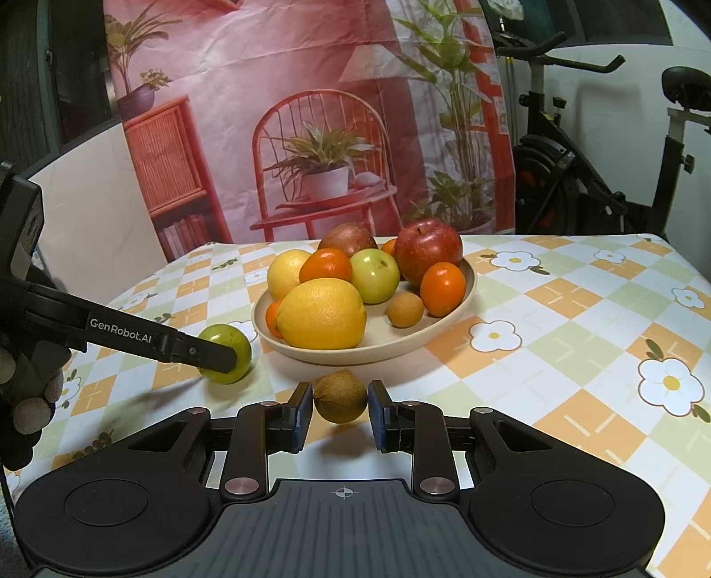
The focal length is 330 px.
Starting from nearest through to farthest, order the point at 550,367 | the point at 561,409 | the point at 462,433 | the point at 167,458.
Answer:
the point at 167,458 → the point at 462,433 → the point at 561,409 → the point at 550,367

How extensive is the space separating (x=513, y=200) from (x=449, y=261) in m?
1.10

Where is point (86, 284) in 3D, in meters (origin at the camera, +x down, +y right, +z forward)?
(-0.109, -1.056, 1.075)

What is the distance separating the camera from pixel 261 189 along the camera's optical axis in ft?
2.89

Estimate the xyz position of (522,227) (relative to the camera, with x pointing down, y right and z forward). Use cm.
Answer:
(-34.6, 75.6, 120.4)

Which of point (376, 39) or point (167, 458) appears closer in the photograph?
point (167, 458)

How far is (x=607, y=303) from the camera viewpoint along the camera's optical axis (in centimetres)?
21.3

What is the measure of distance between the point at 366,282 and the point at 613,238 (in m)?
0.36

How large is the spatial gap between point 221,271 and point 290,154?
52.7 centimetres

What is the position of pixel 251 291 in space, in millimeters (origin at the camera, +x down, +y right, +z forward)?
(-24, -111, 401)

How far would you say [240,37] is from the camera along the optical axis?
659 mm

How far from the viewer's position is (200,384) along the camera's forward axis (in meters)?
0.25

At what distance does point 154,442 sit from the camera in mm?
72

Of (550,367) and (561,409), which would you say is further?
(550,367)

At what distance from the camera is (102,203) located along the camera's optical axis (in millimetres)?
987

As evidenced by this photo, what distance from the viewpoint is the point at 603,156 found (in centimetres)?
90.0

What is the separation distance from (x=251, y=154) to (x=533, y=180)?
101.5 cm

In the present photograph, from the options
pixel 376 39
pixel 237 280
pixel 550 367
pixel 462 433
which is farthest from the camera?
pixel 376 39

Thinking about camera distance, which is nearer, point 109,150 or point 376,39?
point 376,39

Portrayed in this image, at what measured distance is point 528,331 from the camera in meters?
0.22

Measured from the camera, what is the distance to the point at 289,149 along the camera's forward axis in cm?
85.2

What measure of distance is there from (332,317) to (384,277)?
74 millimetres

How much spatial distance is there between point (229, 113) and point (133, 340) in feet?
2.81
